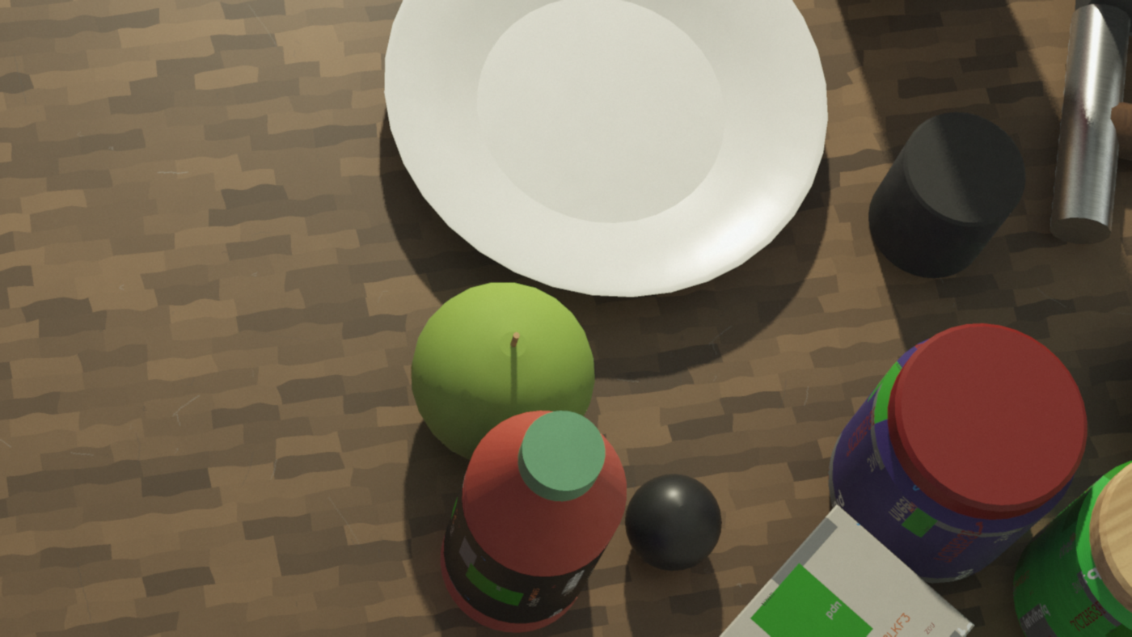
What distance is the ball seen at [673, 522] from the camera at? Give it in cm. No need to be exact.
Answer:
Approx. 96 cm.
Determine whether the hammer seen at [1091, 125] is positioned at a distance of less than 250 cm from the camera. True or false?
Answer:
True.
Give me the range from the camera to the jar seen at [960, 449]. Give it in cm. No need to be exact.
Answer:
Approx. 92 cm.
How far is the point at [735, 48] from me, looking through this camera? Give it in cm. No need to be exact.
Answer:
Approx. 108 cm.
i need the depth for the plate seen at [609, 132]
Give it in cm. No need to be exact.
Answer:
Approx. 106 cm.
